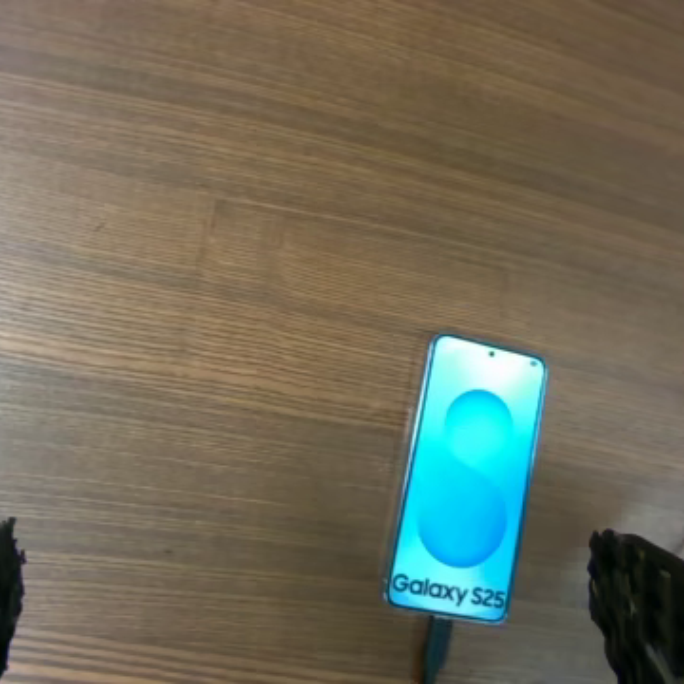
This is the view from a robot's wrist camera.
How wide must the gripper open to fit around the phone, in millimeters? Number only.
69
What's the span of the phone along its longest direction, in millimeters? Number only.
145
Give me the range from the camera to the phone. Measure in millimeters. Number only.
326
